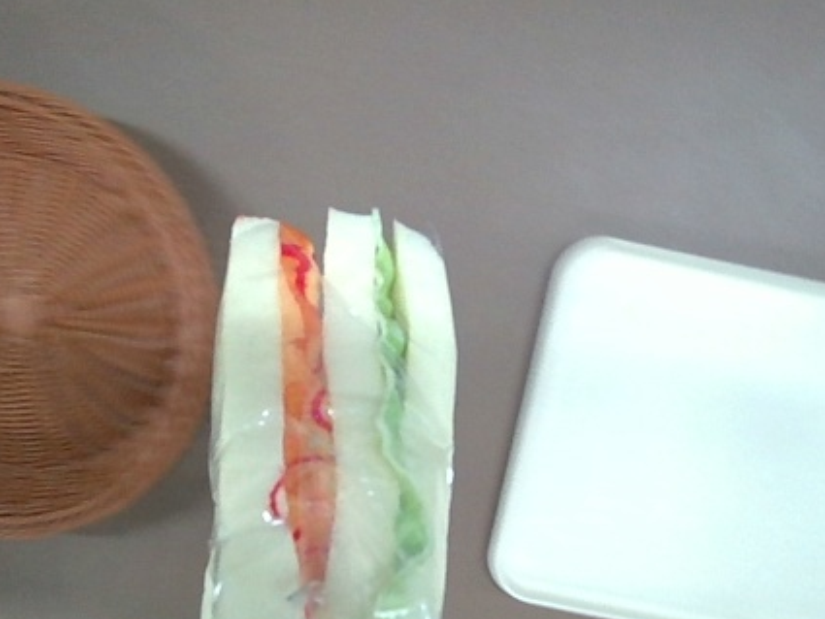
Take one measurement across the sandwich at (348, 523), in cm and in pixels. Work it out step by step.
True size: about 3.7 cm
Edge pixels: (215, 516), (444, 529)
Size in pixels = sqrt((444 - 215)^2 + (529 - 516)^2) = 229 px
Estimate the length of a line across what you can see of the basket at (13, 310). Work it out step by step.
True size: about 29.0 cm
Edge pixels: (13, 86), (13, 536)
Size in pixels = 536 - 86 = 450 px
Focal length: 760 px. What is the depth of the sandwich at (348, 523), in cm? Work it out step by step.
Depth = focal length * true size / size in pixels = 760 * 3.7 / 229 = 12.3 cm
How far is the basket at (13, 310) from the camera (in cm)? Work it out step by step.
Depth = focal length * true size / size in pixels = 760 * 29.0 / 450 = 49.0 cm
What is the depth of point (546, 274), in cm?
51.8
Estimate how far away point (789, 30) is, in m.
0.49
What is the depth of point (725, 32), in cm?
48.7
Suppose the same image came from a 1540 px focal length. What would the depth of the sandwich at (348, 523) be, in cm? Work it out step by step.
Depth = focal length * true size / size in pixels = 1540 * 3.7 / 229 = 24.9 cm
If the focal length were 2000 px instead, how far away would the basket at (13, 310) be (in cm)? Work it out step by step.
Depth = focal length * true size / size in pixels = 2000 * 29.0 / 450 = 128.9 cm
